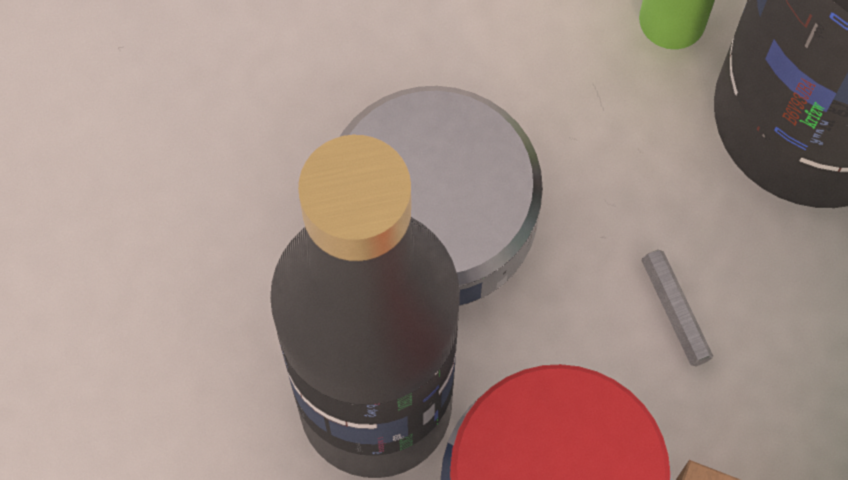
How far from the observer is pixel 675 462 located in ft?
2.193

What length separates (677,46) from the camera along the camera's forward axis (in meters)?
0.725

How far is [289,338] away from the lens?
53.6 centimetres

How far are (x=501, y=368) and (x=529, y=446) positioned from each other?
131mm

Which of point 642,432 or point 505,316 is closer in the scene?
point 642,432

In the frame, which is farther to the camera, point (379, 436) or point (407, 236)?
point (379, 436)

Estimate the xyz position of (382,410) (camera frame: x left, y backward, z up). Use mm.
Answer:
(14, -567, -56)

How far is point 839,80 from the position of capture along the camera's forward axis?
600 millimetres

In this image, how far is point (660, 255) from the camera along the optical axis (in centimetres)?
68.8

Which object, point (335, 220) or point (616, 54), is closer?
point (335, 220)

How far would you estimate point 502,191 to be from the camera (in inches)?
26.32

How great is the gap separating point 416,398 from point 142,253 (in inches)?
6.92

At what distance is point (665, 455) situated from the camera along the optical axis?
0.551 meters

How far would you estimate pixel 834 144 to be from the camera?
645 mm

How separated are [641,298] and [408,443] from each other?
0.410 ft

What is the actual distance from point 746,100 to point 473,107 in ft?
0.348

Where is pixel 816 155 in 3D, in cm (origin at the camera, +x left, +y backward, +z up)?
(-15.0, -65.8, 3.2)

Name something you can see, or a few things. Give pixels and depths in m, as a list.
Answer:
- bottle (366, 313): 0.507 m
